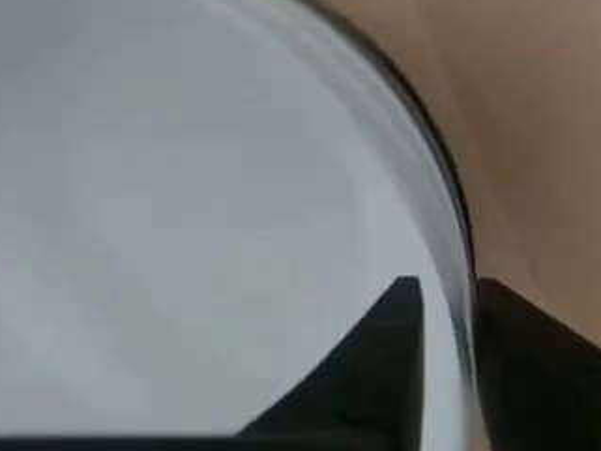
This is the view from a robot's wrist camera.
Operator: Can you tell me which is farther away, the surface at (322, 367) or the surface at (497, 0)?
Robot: surface at (497, 0)
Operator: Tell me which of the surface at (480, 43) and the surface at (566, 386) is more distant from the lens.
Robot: surface at (480, 43)
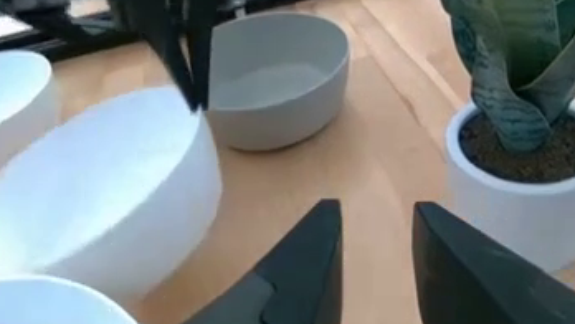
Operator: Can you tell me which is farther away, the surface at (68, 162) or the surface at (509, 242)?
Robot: surface at (68, 162)
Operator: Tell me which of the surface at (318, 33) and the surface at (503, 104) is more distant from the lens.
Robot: surface at (318, 33)
